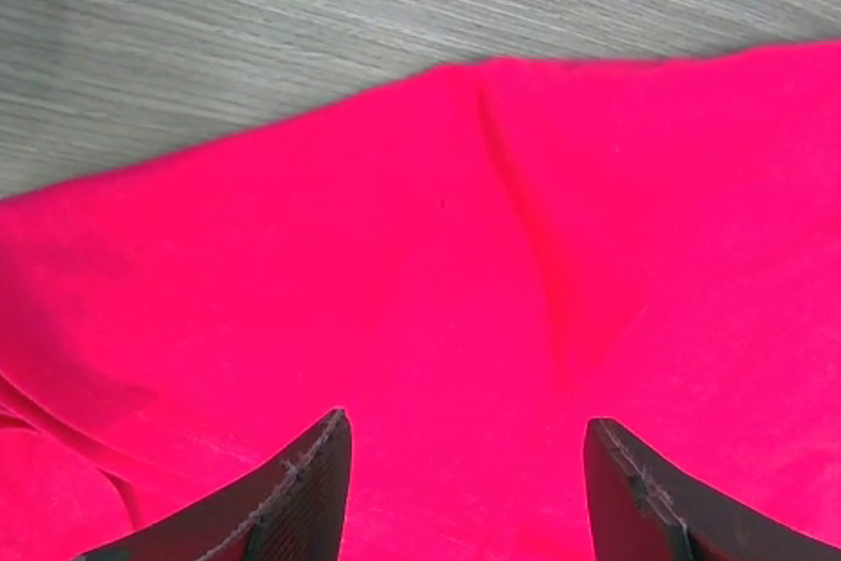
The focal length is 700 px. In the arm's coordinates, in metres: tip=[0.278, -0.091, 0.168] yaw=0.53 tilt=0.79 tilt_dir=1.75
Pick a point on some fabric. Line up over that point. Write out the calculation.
Fabric: pixel (775, 258)
Going straight down, the gripper lands at: (356, 334)
Offset right in the image ≈ 0.209 m
Offset up in the image ≈ 0.030 m
Image right, in the arm's axes = (cos(yaw), sin(yaw)) = (cos(0.53), sin(0.53)) = (0.863, 0.506)
Image up, in the arm's axes = (-sin(yaw), cos(yaw)) = (-0.506, 0.863)
Move = offset right × image right + offset up × image up = 0.209 × (0.863, 0.506) + 0.030 × (-0.506, 0.863) = (0.165, 0.132) m
Target = tip + move = (0.278, -0.091) + (0.165, 0.132) = (0.443, 0.041) m
Length of the move = √(0.165² + 0.132²) = 0.211 m
Lined up already (within 0.02 m)? 0.211 ≥ 0.02, so no
